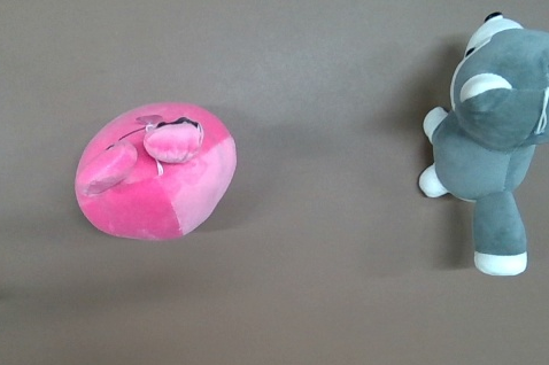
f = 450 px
Would the ear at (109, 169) be right of centre in a horizontally flipped copy of this image? -> yes
If the ear were slid straight up to the top edge of the photo, would it still be in the right half? -> no
